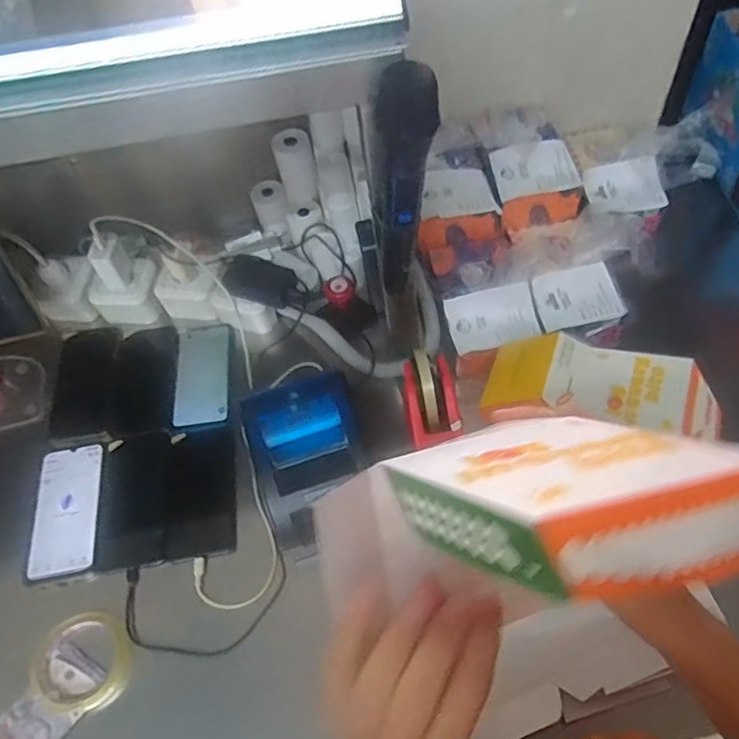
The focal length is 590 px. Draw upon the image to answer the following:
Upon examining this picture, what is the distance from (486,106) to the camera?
2.672 feet

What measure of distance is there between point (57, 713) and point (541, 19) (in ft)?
3.168

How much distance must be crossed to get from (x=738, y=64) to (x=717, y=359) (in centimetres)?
55.3

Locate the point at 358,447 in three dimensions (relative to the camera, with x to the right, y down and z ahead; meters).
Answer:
(-0.011, 0.087, 0.643)

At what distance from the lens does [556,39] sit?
798 millimetres

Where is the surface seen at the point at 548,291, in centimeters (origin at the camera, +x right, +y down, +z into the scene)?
(22.7, -9.7, 73.9)

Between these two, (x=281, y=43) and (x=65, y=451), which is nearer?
(x=281, y=43)

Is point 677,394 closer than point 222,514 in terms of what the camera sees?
Yes

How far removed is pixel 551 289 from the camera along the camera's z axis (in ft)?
2.425

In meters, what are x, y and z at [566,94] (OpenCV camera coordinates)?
(0.281, -0.387, 0.850)

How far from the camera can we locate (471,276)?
0.781 meters

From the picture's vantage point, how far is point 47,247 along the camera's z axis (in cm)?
93.8

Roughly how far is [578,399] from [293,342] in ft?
1.349

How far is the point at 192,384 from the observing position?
79.9 centimetres

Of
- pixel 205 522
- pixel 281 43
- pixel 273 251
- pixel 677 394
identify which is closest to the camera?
pixel 281 43

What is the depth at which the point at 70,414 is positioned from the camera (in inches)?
32.93

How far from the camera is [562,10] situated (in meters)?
0.774

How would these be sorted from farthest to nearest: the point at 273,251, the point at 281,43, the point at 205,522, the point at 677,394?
the point at 273,251, the point at 205,522, the point at 677,394, the point at 281,43

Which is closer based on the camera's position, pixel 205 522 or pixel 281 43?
pixel 281 43

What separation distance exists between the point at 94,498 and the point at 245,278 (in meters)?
0.328

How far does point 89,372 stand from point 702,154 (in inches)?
35.14

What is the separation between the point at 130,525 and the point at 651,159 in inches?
32.63

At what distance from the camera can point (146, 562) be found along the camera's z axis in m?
0.679
